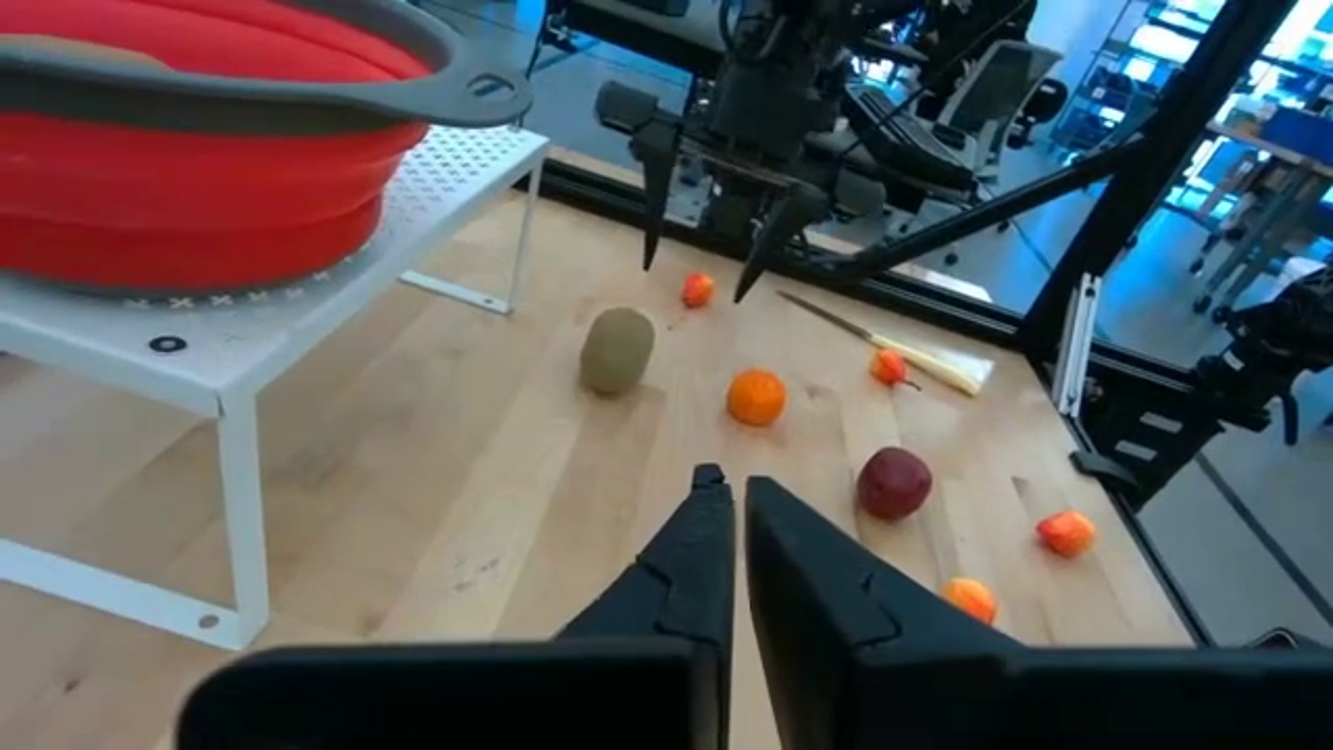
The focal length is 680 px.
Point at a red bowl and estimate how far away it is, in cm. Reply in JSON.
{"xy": [200, 157], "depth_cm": 17.0}
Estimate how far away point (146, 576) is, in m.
0.279
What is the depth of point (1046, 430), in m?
0.615
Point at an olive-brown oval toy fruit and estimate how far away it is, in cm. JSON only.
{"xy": [617, 344], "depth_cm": 46.2}
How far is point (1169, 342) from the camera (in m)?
3.507
